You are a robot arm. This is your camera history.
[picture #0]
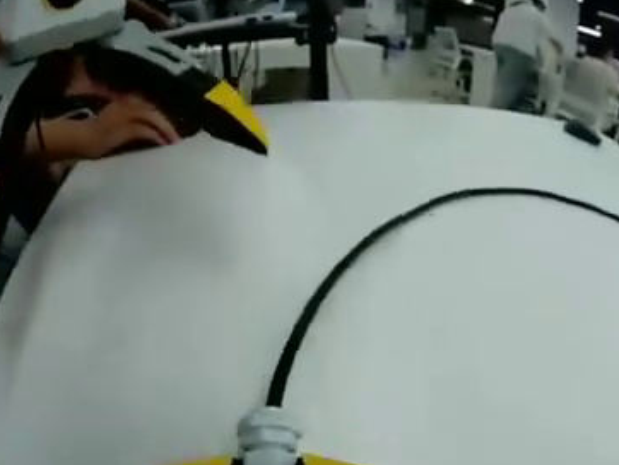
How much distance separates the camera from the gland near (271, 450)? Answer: 0.098m
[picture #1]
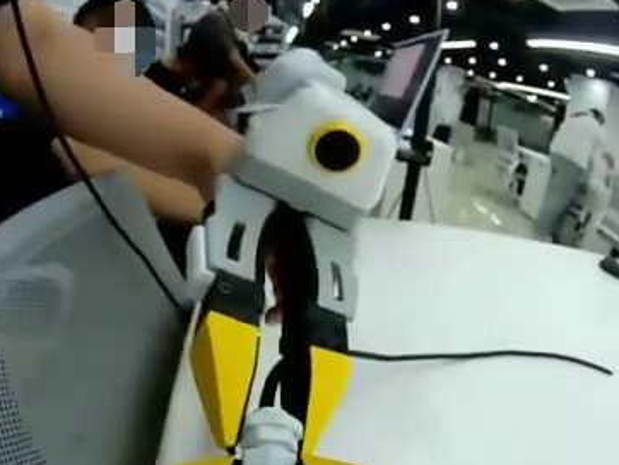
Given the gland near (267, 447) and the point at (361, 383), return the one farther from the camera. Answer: the point at (361, 383)
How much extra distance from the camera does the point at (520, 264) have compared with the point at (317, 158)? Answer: 0.454m
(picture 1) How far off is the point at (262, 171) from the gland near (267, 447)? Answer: 0.126m
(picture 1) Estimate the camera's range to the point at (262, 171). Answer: 0.179m
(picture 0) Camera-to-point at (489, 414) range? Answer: 0.152m
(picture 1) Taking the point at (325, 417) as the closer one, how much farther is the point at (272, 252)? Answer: 0.084m
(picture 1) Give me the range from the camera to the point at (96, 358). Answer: 0.214m
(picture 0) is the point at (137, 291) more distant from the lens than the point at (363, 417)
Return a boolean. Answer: true
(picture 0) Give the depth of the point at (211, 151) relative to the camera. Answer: 0.415m
